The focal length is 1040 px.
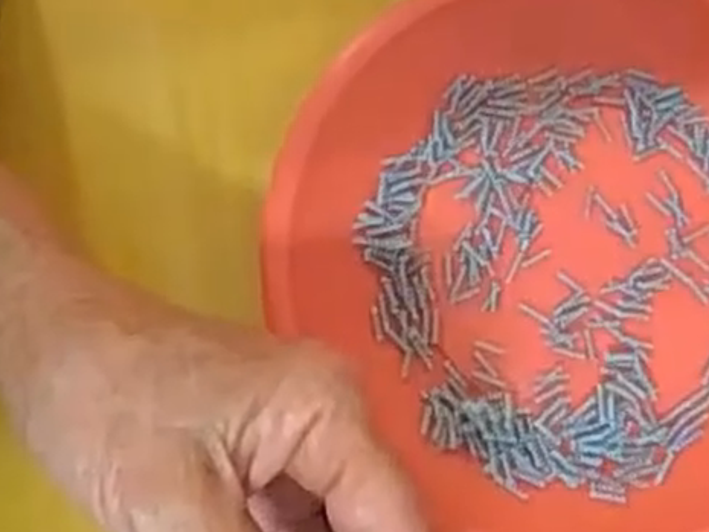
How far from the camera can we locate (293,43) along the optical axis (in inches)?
14.76

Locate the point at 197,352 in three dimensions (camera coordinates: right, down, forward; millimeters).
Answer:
(-38, 21, 262)

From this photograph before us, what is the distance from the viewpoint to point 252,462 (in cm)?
26.4

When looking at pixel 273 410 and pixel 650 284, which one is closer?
pixel 273 410

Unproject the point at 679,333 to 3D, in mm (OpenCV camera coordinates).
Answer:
(106, 22, 332)

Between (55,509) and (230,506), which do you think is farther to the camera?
(55,509)

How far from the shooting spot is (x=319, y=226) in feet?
1.11

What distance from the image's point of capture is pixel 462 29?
1.124 feet

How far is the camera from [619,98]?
1.146 ft

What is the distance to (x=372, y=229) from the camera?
348mm

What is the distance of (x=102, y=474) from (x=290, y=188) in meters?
0.11

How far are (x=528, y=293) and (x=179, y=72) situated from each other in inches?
5.85

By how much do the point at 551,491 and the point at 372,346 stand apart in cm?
7.3

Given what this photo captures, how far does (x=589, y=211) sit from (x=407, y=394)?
0.281 feet

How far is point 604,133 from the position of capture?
34.9 centimetres

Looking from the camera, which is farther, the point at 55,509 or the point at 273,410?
the point at 55,509

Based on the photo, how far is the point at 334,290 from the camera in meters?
0.34

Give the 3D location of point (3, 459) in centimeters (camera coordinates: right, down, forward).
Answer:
(-11.4, 6.3, 36.1)

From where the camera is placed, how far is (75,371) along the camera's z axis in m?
0.26

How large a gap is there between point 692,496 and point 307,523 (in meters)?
0.12
